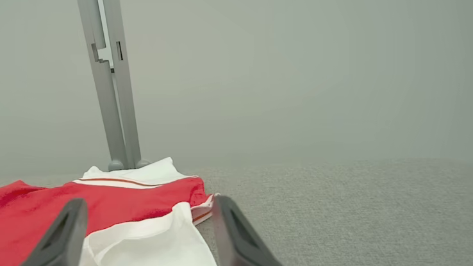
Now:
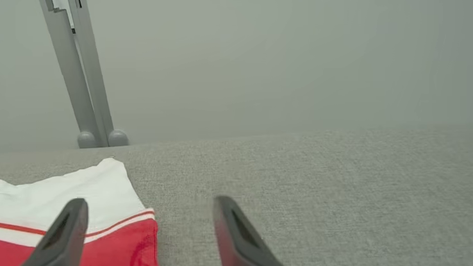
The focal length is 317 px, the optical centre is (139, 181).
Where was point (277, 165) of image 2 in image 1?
[283, 184]
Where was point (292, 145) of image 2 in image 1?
[295, 170]
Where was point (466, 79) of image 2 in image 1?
[448, 125]
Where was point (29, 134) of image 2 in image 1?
[66, 161]
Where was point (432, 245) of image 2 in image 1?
[395, 237]
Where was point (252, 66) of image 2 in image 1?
[263, 110]
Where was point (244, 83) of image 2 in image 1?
[256, 123]
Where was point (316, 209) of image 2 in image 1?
[313, 214]
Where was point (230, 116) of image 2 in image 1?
[243, 151]
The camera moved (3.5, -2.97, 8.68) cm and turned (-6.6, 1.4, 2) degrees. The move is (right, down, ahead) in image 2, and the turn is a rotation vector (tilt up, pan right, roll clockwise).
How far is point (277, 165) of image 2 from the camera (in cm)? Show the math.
Match in image 1: (283, 184)
Lens distortion: small
Corrected for the turn = (283, 184) rotated by (6.6, -1.4, -2) degrees = (274, 143)
Parallax in y = 143 - 165 = -22 px
Pixels from centre = 143 - 181 = -38 px
Depth = (focal length * move down - pixels from centre * move ahead) / parallax = (317 * (-2.97) - (-38) * 8.68) / (-22) = (-941.49 - (-329.84)) / (-22) = -611.65 / (-22) = 27.8 cm
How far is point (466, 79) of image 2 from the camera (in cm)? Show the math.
Match in image 1: (448, 125)
Lens distortion: too large to triangulate
Depth by eye ≈ 49.9 cm
